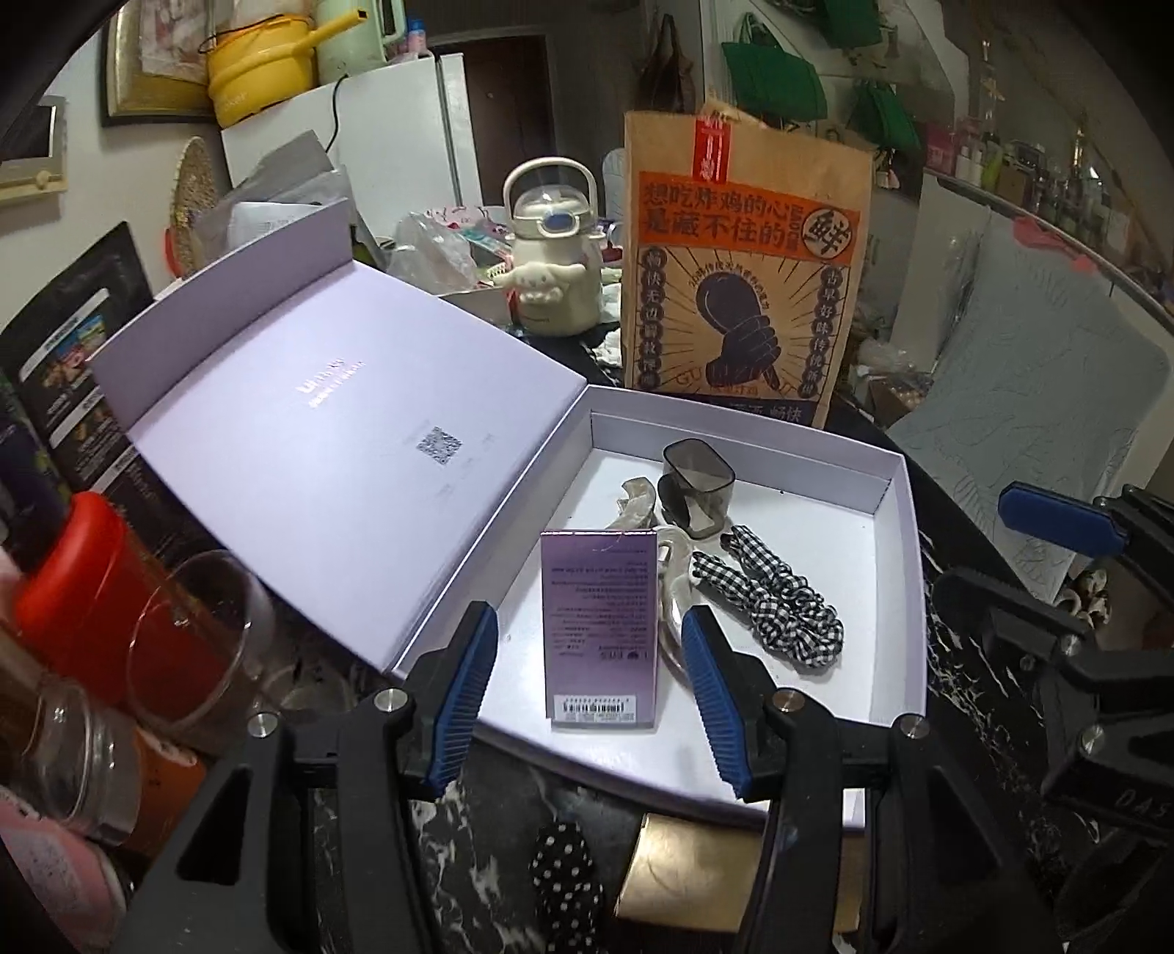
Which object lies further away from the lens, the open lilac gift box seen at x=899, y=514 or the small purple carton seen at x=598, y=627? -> the open lilac gift box
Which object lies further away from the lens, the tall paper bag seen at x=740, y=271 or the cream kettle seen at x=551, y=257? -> the cream kettle
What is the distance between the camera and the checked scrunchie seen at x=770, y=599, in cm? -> 21.0 cm
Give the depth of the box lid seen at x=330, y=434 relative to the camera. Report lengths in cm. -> 21.0 cm
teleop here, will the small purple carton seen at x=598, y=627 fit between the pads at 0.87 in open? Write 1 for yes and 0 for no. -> 0
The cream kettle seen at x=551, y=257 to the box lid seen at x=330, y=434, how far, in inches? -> 11.3 in
